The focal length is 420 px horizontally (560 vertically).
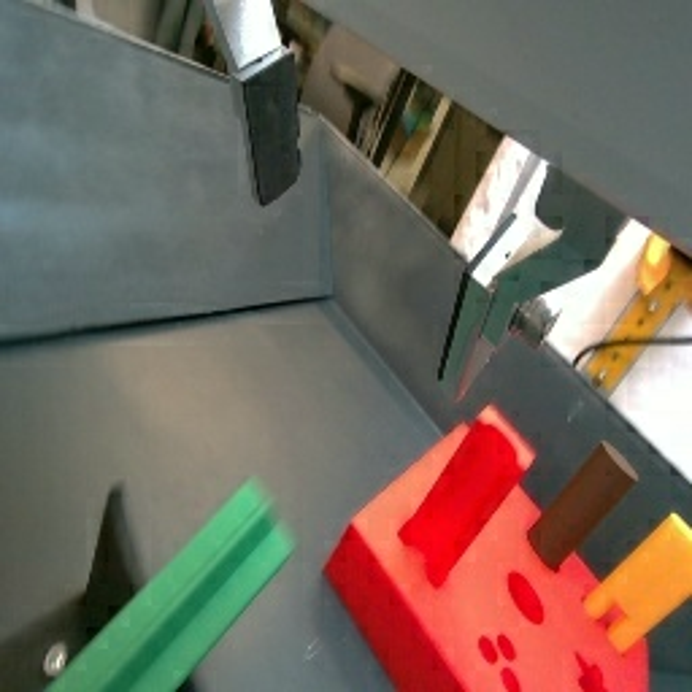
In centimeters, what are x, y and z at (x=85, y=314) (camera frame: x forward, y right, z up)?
(35.6, -21.5, 2.0)

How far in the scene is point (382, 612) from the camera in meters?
0.303

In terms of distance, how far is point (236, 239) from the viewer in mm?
494

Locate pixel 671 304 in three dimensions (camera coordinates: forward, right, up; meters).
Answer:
(0.472, 0.377, 0.035)

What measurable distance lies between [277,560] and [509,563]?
26.4cm

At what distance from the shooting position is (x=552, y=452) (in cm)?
49.5

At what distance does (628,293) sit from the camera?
1.664 ft

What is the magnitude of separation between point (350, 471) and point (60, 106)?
356 millimetres

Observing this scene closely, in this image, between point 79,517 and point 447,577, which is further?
point 447,577

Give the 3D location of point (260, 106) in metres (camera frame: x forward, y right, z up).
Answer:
(0.183, -0.034, 0.078)

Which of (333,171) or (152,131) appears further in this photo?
(333,171)

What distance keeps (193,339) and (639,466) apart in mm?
484

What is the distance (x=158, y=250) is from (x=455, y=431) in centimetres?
34.2

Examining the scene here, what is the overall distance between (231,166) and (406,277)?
252 mm

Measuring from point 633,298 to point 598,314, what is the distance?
0.134ft

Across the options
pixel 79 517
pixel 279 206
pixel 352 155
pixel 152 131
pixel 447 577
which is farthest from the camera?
pixel 352 155

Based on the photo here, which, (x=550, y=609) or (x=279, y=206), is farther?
(x=279, y=206)

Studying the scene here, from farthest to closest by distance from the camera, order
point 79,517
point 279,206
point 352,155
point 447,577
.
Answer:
point 352,155
point 279,206
point 447,577
point 79,517

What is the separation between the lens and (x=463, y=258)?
1.807 ft

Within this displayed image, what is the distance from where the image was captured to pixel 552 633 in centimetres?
34.2

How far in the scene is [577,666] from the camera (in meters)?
0.332

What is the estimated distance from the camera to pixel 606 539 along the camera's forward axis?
0.465 metres

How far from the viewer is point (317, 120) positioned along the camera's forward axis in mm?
632
